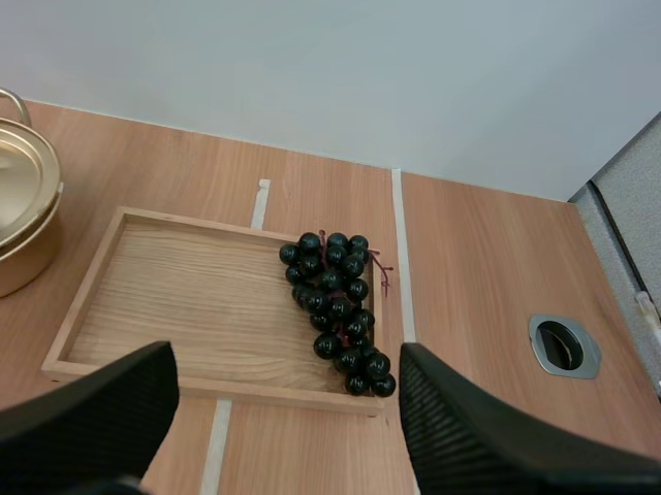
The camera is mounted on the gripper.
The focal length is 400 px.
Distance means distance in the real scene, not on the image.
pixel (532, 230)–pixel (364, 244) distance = 0.264 m
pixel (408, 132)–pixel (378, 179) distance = 0.068 m
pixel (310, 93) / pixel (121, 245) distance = 0.250 m
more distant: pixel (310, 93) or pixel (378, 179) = pixel (378, 179)
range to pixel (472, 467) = 0.068 m
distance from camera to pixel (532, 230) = 0.518 m
